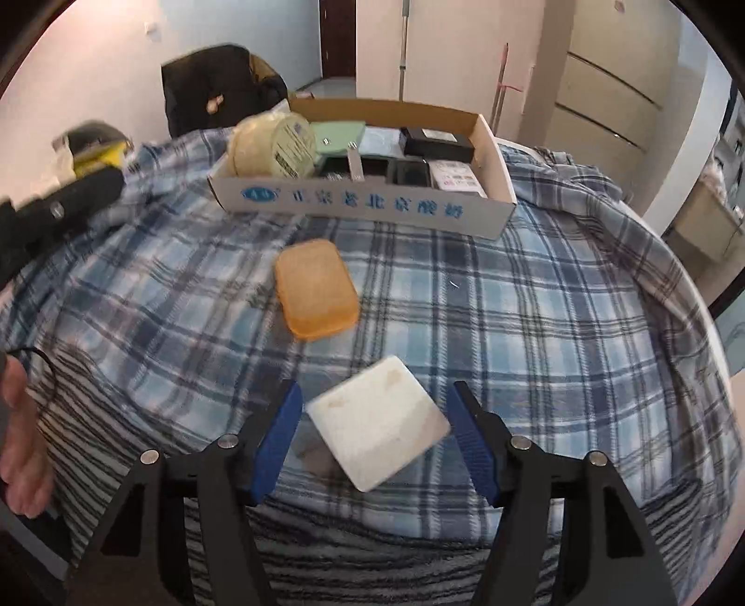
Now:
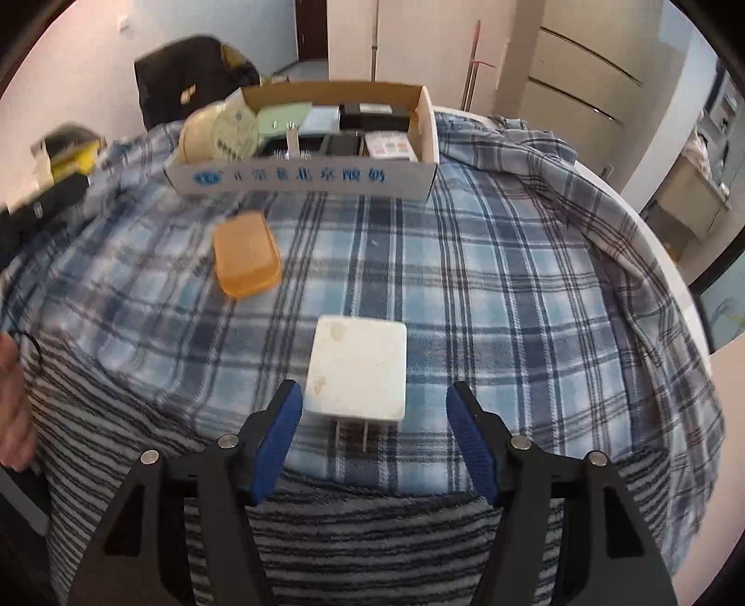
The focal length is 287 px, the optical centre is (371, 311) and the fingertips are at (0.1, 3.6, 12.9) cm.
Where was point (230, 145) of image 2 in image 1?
[288, 160]
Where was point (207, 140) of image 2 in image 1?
[265, 151]
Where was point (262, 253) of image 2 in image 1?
[339, 289]
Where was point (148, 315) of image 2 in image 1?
[192, 348]
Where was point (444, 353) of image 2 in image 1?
[528, 404]
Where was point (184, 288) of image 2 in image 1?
[237, 320]
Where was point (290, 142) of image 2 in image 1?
[352, 164]
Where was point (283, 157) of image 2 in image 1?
[347, 180]
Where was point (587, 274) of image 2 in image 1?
[638, 317]
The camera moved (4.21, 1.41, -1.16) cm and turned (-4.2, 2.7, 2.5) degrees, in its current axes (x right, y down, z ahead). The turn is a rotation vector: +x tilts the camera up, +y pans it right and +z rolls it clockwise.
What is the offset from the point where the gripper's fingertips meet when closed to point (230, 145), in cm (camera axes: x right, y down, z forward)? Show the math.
Match in image 1: (288, 160)
Lens distortion: too large to triangulate
Estimated depth ~ 19.7 cm
Right of the camera ~ -12.2 cm
Down from the camera ~ -14.5 cm
From the fingertips = (right, down, depth) - fingertips = (-12.2, -14.5, 19.7) - (0.1, 3.6, 12.9) = (-12.3, -18.1, 6.8) cm
Between the fingers? no
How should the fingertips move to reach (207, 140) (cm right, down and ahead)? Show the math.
Match in image 1: (265, 151)
Lens distortion: too large to triangulate
Estimated depth ~ 17.5 cm
Right of the camera ~ -13.4 cm
Down from the camera ~ -14.0 cm
From the fingertips = (right, down, depth) - fingertips = (-13.4, -14.0, 17.5) - (0.1, 3.6, 12.9) = (-13.5, -17.6, 4.6) cm
Between the fingers? no
